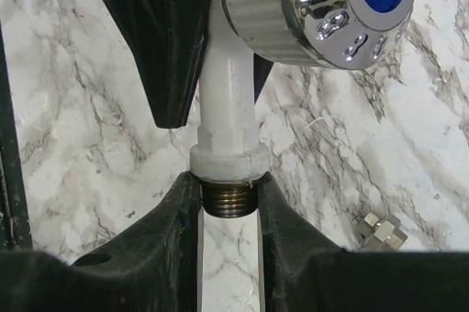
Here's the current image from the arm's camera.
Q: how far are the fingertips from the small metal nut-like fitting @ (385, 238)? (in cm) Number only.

28.3

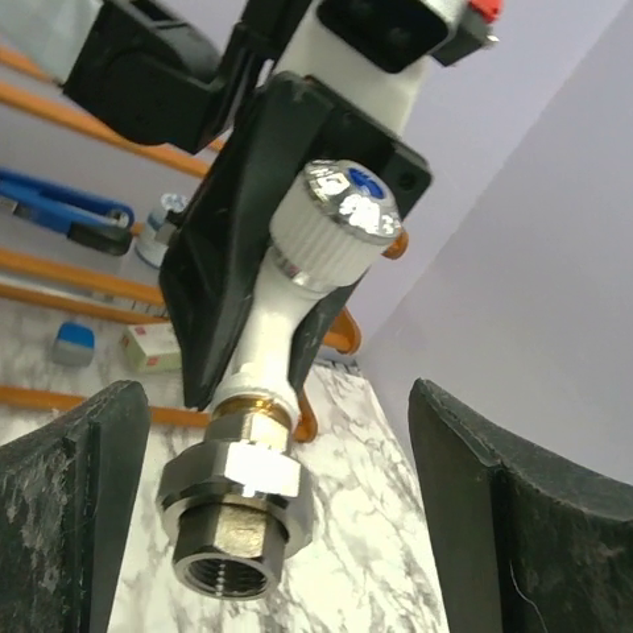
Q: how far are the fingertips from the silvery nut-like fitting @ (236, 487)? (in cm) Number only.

2.6

